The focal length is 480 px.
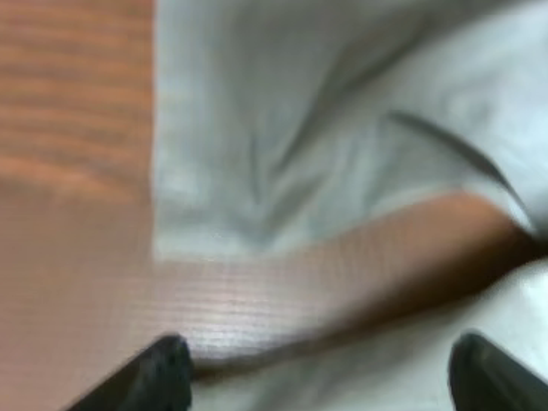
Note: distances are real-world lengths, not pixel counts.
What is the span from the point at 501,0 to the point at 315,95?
0.281 feet

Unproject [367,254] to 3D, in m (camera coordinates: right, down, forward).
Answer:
(0.039, 0.020, 0.197)

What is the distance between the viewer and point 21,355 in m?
0.207

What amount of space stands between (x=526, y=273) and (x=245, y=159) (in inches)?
4.92

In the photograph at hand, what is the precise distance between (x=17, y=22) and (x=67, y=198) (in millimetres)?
71

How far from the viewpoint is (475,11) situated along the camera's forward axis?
0.611 feet

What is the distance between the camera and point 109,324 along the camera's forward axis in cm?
20.5

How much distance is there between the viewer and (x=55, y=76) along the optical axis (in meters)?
0.197

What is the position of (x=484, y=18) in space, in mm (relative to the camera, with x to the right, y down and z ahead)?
(86, -77, 186)

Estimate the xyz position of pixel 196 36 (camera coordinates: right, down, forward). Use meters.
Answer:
(-0.030, -0.067, 0.193)

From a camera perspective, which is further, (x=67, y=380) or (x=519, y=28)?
(x=67, y=380)

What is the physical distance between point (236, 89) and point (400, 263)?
97mm

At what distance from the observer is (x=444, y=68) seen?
0.620 feet

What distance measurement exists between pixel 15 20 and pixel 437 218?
18.6cm

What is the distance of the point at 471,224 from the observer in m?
0.194

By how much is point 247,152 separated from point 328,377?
0.100m

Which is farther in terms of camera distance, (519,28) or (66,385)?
(66,385)

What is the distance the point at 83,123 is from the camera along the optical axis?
198mm

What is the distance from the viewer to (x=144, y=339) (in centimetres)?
20.5

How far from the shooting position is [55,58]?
0.643ft
